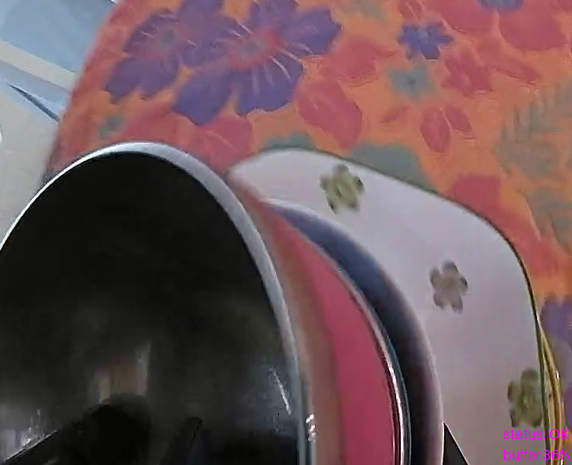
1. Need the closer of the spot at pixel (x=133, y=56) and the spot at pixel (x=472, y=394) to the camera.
The spot at pixel (x=472, y=394).
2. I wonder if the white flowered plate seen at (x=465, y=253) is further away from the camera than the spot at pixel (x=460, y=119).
No.
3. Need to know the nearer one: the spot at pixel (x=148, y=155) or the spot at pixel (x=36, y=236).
The spot at pixel (x=148, y=155).
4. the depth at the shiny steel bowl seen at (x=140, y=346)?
Approx. 13.2 cm.
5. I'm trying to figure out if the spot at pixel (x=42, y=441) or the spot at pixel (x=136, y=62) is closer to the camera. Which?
The spot at pixel (x=42, y=441).
